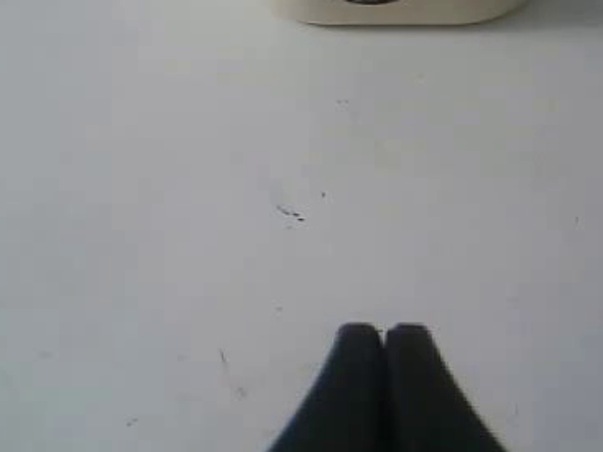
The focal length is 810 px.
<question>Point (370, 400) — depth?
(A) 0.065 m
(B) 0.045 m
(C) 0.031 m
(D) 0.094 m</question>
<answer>D</answer>
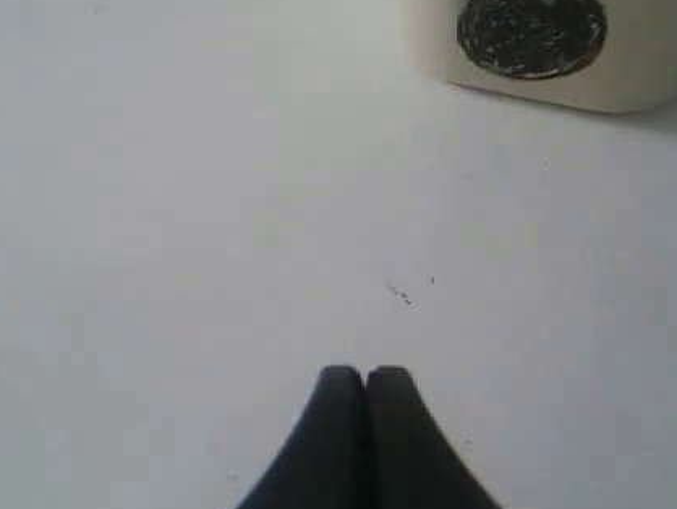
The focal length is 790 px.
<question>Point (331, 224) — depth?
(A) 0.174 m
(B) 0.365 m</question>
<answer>B</answer>
